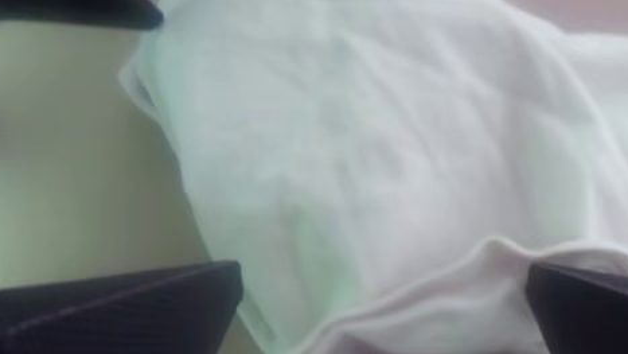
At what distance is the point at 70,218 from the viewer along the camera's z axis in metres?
0.279

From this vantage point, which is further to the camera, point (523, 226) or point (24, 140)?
point (24, 140)

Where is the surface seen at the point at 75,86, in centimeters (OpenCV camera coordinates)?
(-16.7, -5.9, 28.6)

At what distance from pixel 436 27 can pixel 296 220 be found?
0.217 feet

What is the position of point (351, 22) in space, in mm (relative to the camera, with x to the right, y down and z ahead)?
(10, -44, 128)

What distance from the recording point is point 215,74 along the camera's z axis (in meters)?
0.145

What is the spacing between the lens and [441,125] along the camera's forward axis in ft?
0.393

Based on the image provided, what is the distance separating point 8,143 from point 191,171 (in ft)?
0.902

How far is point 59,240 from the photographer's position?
28.2 cm

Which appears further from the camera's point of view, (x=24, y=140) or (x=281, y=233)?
(x=24, y=140)

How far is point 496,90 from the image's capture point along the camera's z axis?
11.8 cm

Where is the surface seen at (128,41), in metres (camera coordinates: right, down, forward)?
(-0.122, -0.084, 0.271)

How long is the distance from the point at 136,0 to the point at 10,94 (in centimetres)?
24.2

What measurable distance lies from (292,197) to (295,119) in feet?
0.073

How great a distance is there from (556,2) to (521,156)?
11.8cm

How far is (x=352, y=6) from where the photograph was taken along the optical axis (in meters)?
0.128

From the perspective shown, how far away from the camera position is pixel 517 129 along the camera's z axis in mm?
116

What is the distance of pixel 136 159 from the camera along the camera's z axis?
0.260m

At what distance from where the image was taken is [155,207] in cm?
25.2

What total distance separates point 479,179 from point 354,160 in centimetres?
3.4

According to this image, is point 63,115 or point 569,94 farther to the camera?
point 63,115

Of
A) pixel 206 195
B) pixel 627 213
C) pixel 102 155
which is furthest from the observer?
pixel 102 155

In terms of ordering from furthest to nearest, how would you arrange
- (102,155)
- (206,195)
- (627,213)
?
(102,155) → (206,195) → (627,213)
